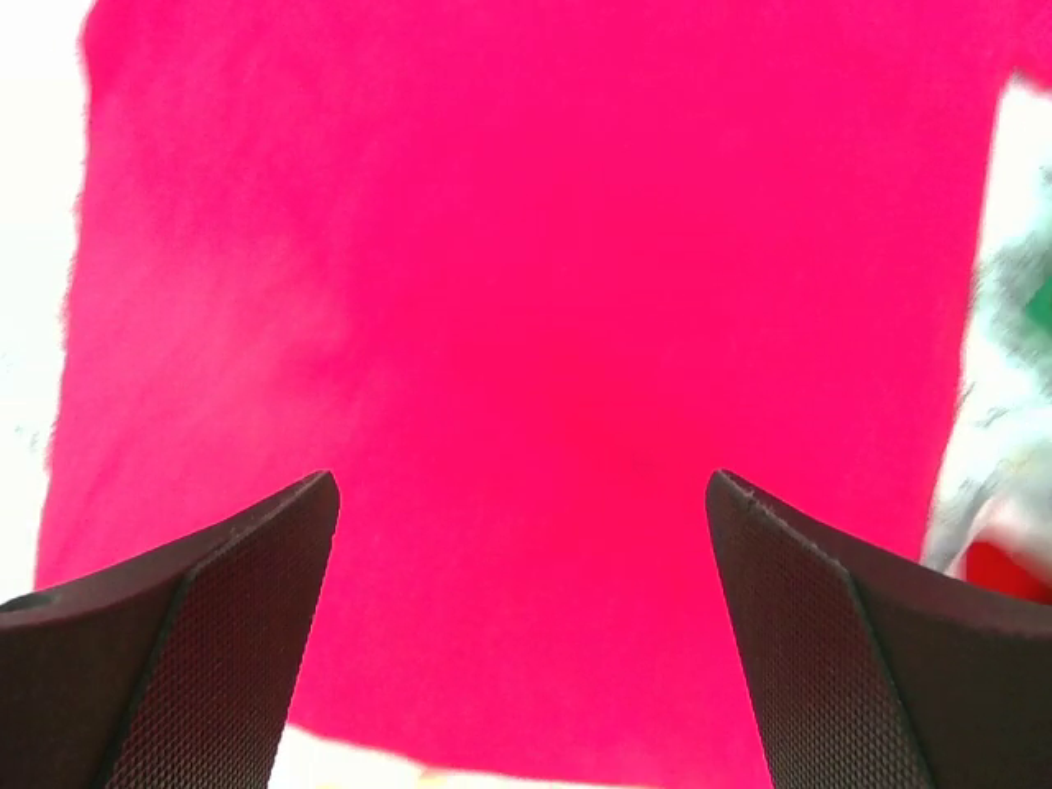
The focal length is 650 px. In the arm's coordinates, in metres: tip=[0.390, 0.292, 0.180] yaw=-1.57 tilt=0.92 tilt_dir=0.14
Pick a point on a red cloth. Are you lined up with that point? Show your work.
Red cloth: pixel (513, 263)
Where the gripper would land if lowered straight down: (584, 452)
Gap right in the picture: about -0.034 m
Gap up in the picture: about 0.091 m
Picture right, in the arm's axes = (cos(yaw), sin(yaw)) = (cos(-1.57), sin(-1.57)) = (0.001, -1.000)
Picture up, in the arm's axes = (-sin(yaw), cos(yaw)) = (1.000, 0.001)
Move = gap right * picture right + gap up * picture up = -0.034 * (0.001, -1.000) + 0.091 * (1.000, 0.001) = (0.091, 0.034) m
Target = tip + move = (0.390, 0.292) + (0.091, 0.034) = (0.481, 0.326) m
Distance to move = sqrt(0.091^2 + 0.034^2) = 0.097 m
Lined up (within 0.02 m)? 0.097 >= 0.02, so no
